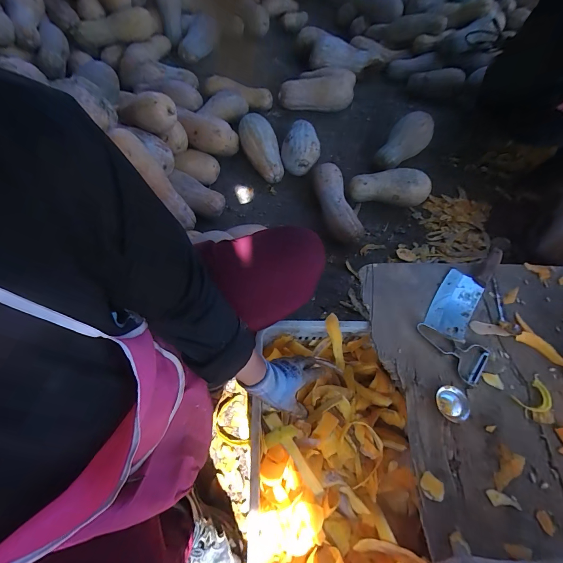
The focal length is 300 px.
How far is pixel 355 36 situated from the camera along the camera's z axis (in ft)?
4.880

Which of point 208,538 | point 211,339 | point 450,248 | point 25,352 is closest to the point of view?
point 25,352

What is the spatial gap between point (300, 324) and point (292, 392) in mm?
179

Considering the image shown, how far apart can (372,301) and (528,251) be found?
873 mm

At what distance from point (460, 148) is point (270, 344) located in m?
1.210

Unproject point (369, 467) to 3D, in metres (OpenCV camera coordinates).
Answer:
(0.180, 0.380, 0.612)

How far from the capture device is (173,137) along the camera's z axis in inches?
42.40

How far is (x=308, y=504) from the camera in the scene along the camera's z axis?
529 mm

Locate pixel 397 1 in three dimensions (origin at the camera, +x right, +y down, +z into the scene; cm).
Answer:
(47.1, -114.0, 121.8)

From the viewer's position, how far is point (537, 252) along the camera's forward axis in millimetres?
1113

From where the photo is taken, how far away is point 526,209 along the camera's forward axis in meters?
1.120

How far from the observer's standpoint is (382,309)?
26.41 inches

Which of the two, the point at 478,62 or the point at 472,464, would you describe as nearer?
the point at 472,464

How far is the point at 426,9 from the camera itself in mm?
1313

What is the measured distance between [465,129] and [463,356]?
3.622 ft

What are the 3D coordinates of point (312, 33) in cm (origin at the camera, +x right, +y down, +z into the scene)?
(16.5, -133.7, 161.6)

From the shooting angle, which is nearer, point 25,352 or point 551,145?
point 25,352

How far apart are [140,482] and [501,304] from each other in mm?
768

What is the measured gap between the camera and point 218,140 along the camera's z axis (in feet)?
3.828

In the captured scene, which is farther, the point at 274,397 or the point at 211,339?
the point at 274,397

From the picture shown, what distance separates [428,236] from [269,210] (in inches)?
24.28

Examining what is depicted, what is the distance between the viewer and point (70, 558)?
0.344 metres

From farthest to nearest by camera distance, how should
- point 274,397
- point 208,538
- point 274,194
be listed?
point 274,194 > point 208,538 > point 274,397
